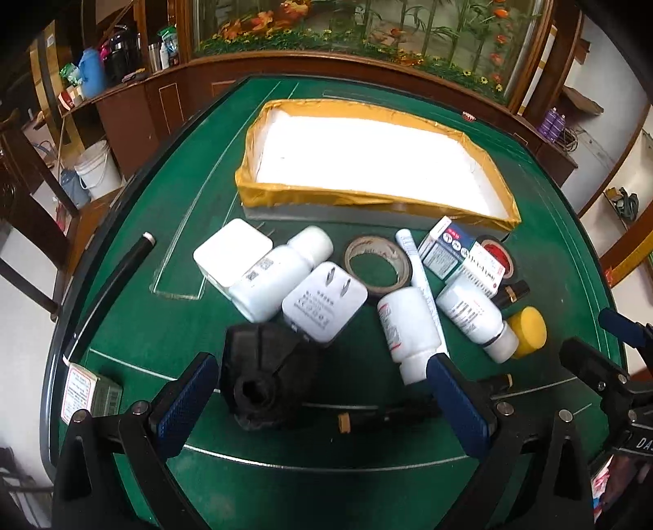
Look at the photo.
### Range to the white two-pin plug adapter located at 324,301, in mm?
approx. 154 mm

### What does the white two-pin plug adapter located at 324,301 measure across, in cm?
approx. 3.9 cm

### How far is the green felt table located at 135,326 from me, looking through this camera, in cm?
approx. 15.6 cm

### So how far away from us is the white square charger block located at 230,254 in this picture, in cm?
approx. 16.4 cm

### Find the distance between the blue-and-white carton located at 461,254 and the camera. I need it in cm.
approx. 17.6 cm

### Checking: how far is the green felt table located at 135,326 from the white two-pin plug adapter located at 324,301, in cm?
approx. 15.2 cm

